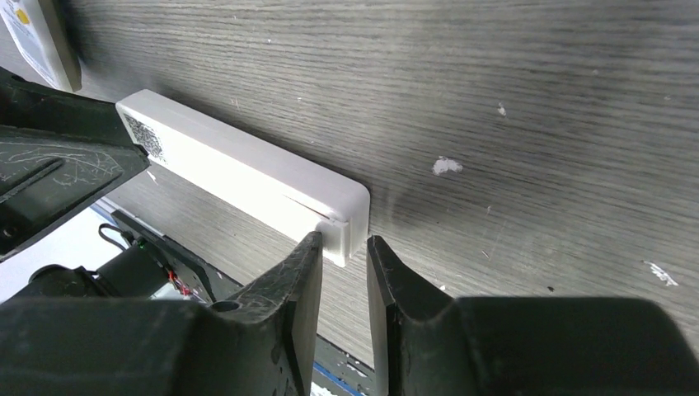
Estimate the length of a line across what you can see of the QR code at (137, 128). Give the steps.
Real size ≈ 2.9 cm
Endpoints: (124, 114), (162, 153)
Size in the image = √((162 − 124)² + (153 − 114)²) = 54 px
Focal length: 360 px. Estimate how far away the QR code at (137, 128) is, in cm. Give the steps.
Distance = focal length × real size / size in the image = 360 × 2.9 / 54 = 19.3 cm
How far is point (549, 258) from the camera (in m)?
0.114
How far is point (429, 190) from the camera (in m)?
0.129
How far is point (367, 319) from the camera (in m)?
0.219
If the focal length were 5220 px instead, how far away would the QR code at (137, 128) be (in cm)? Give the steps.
Distance = focal length × real size / size in the image = 5220 × 2.9 / 54 = 280.3 cm
